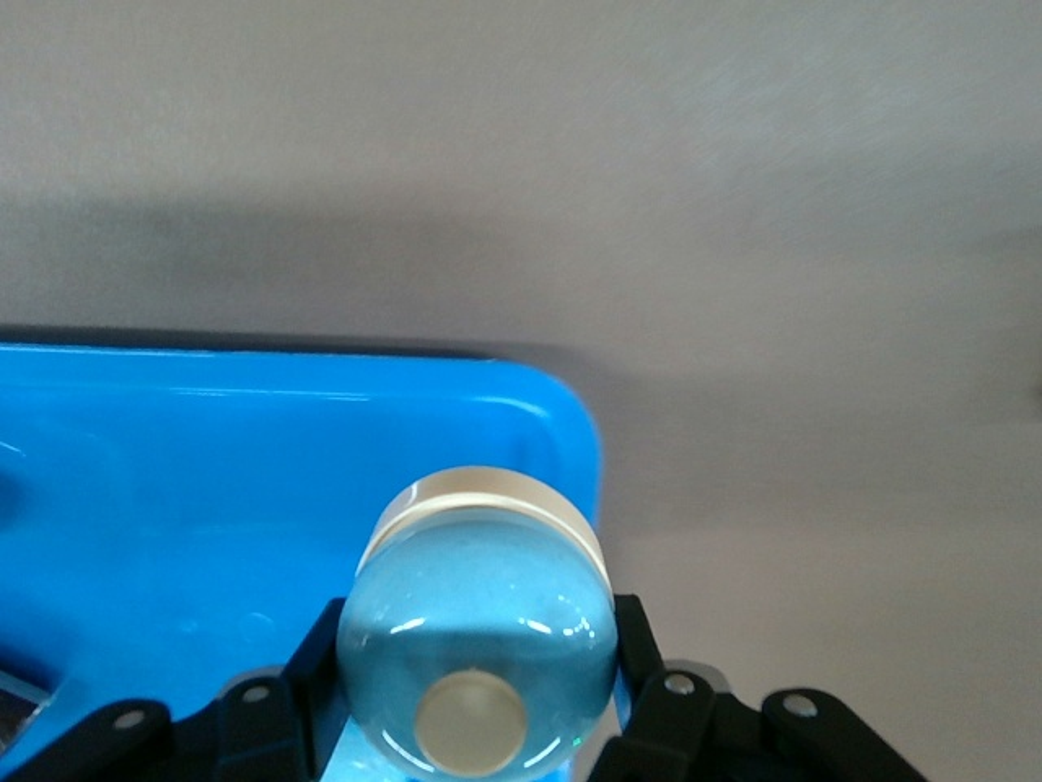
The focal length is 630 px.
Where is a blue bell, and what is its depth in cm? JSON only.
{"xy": [472, 605], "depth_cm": 11.7}
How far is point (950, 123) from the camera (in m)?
0.213
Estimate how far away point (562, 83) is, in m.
0.206
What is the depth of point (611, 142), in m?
0.212
